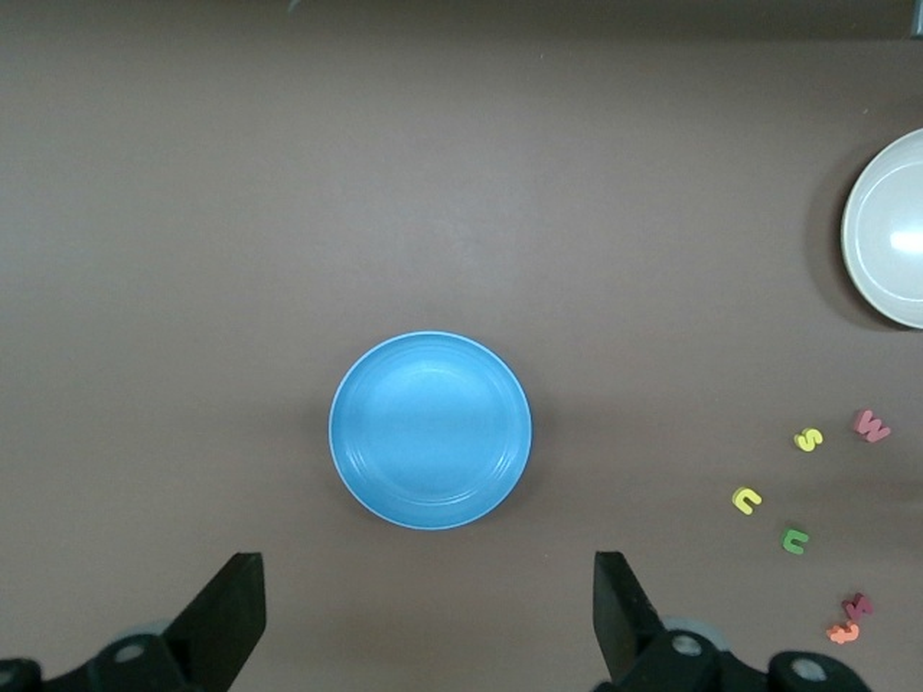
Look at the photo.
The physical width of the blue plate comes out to 19.8 centimeters.
